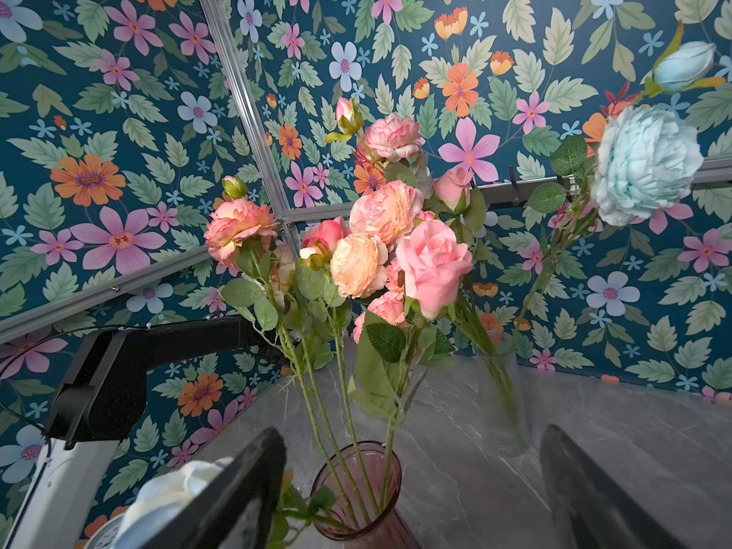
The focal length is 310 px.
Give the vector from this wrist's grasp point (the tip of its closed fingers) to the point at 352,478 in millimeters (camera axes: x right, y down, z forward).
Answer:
(-25, 165, 259)

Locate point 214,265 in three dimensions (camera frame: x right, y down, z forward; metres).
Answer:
(-0.391, -0.024, 0.863)

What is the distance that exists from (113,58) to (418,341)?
840 millimetres

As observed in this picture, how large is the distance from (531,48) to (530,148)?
5.67 inches

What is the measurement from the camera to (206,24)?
81.5cm

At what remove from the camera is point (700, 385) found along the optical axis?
1.667ft

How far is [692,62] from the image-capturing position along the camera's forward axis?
0.172m

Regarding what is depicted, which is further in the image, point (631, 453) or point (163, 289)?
point (163, 289)

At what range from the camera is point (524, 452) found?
20.54 inches

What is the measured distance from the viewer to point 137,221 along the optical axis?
72.8 cm

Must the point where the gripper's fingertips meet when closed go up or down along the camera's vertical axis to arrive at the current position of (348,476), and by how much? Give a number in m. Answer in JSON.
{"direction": "down", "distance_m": 0.163}

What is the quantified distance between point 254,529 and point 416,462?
0.561 m

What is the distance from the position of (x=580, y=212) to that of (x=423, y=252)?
0.197m

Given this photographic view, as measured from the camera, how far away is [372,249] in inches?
13.11

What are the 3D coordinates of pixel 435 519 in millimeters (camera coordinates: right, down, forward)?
(112, 358, 479)

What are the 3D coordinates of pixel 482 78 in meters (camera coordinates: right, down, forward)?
(0.206, -0.320, 0.510)

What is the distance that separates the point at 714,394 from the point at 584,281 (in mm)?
292

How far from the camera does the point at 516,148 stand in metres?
0.524

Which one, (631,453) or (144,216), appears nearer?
(631,453)

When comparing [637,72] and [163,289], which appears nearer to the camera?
[637,72]

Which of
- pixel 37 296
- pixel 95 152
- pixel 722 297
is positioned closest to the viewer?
pixel 722 297

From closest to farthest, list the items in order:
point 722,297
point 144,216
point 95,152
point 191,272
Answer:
1. point 722,297
2. point 95,152
3. point 144,216
4. point 191,272

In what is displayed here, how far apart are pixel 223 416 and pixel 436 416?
0.590m

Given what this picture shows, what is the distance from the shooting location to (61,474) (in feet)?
1.003

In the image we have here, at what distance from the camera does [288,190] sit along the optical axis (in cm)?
95.3

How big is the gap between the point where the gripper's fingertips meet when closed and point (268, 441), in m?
0.041

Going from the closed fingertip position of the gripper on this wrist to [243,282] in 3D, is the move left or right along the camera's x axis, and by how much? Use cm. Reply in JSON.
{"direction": "left", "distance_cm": 14.2}
